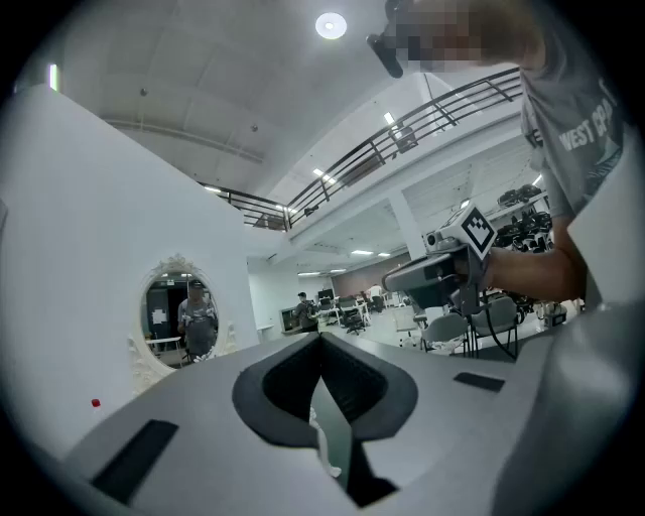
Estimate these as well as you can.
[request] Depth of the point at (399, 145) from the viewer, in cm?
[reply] The point at (399, 145) sits about 215.2 cm away.
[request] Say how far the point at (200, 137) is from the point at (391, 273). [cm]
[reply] Roughly 527.9 cm.
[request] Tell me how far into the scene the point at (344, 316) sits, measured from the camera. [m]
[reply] The point at (344, 316) sits about 5.091 m away.
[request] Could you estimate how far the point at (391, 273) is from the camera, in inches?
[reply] That's 8.9 in.
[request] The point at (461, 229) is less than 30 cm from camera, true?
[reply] Yep.
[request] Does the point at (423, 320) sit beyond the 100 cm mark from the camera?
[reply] Yep.
